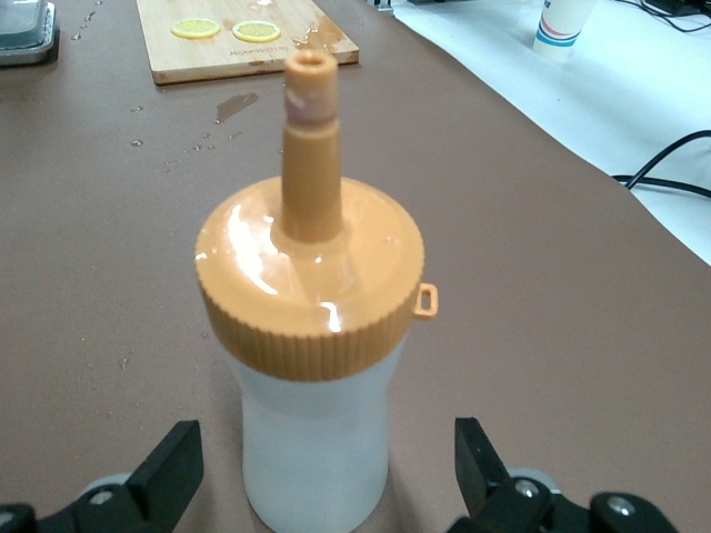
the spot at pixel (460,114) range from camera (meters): 0.464
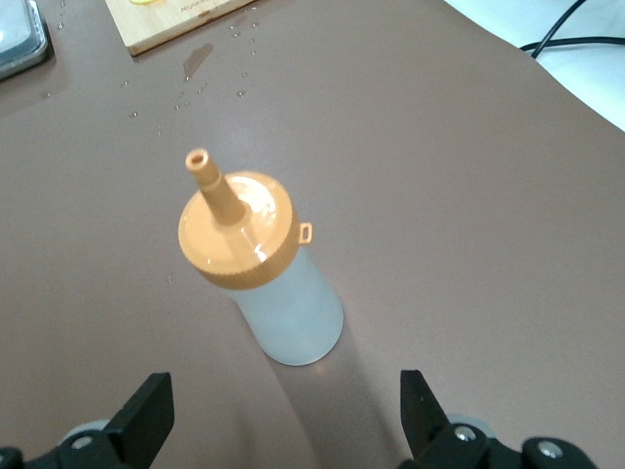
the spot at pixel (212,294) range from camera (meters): 0.329
